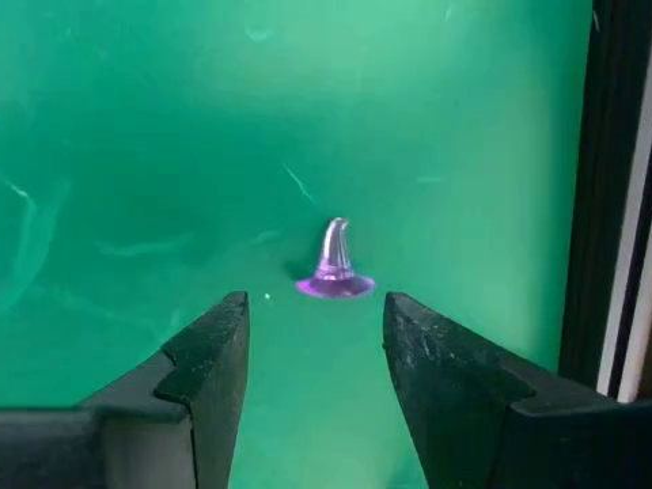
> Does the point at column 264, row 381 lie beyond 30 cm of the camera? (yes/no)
No
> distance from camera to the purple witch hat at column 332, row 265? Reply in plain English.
It's about 13.7 cm away.
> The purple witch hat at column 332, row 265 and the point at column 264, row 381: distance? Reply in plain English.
That's roughly 4.6 cm.
